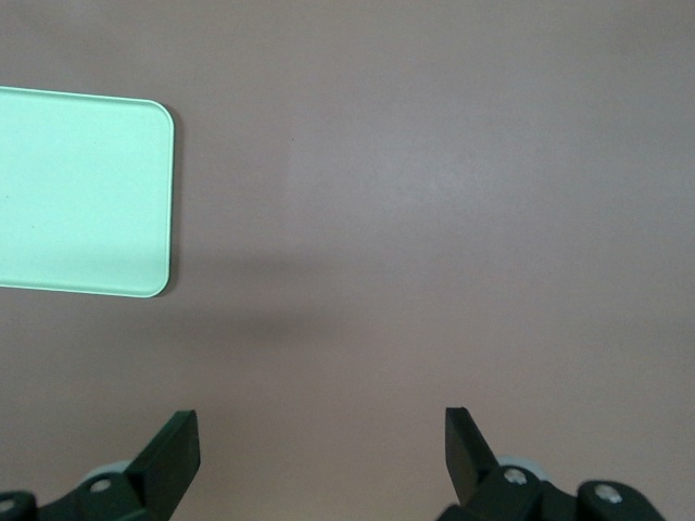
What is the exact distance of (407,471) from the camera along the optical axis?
2.059 ft

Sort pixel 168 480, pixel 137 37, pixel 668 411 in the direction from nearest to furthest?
pixel 168 480 → pixel 137 37 → pixel 668 411

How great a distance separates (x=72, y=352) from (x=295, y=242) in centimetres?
36.2

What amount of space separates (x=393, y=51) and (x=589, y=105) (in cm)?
27.5

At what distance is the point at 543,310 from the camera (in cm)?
59.9

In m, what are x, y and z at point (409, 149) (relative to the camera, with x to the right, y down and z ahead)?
(0.081, -0.153, 0.570)

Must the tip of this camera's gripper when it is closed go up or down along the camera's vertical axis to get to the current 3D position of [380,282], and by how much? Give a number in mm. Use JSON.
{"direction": "up", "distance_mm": 31}

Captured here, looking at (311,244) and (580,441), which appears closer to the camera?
(311,244)

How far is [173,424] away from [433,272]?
490mm

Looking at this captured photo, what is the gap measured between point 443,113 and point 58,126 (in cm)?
51.6

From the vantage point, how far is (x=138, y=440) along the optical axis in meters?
0.617

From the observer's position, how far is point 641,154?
0.573 metres

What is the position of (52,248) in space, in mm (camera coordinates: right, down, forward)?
(-411, -20, 575)

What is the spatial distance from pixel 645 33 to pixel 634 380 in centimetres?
48.4

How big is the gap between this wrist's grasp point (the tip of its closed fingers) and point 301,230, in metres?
0.435

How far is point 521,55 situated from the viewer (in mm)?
556

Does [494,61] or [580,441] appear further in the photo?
[580,441]

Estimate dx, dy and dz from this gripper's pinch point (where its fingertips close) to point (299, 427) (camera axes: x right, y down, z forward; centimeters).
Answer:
(-6.4, 18.3, 45.3)

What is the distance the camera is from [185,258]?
585mm

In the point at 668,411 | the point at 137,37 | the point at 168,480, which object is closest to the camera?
the point at 168,480

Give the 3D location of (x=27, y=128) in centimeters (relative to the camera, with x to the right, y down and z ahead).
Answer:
(-43.0, -17.8, 55.4)

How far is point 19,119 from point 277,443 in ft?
1.869

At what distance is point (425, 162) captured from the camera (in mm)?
572

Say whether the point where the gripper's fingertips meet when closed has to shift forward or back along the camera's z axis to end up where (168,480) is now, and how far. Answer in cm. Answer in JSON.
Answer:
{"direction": "back", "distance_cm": 4.0}

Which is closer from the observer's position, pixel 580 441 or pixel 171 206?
pixel 171 206

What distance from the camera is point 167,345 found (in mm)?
600

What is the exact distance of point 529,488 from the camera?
99 mm
